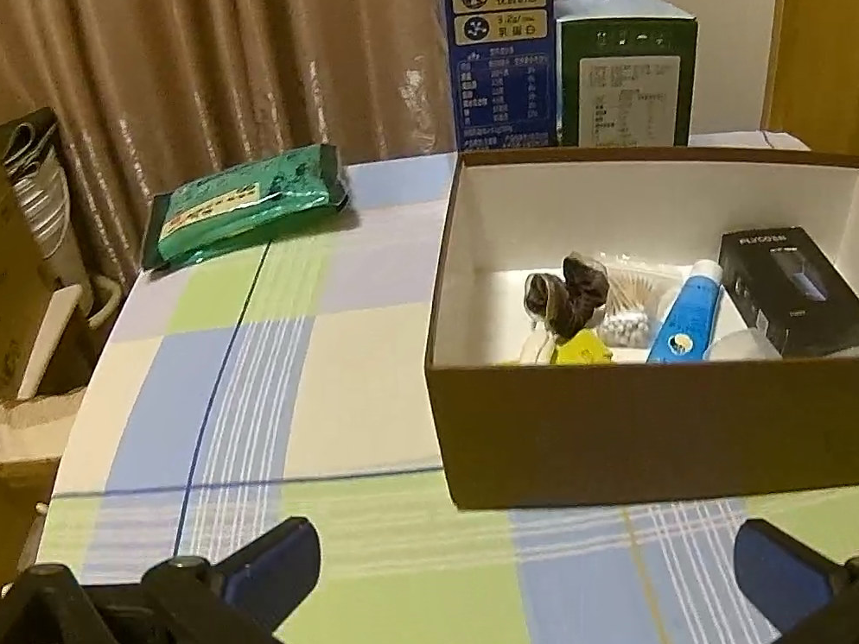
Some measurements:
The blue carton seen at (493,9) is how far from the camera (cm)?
47.5 cm
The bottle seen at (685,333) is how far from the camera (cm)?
47.7 cm
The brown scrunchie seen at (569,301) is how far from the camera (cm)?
47.3 cm
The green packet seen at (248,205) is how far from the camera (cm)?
58.5 cm
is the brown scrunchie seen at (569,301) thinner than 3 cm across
no
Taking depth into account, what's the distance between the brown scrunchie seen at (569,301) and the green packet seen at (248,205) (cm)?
34.8 cm
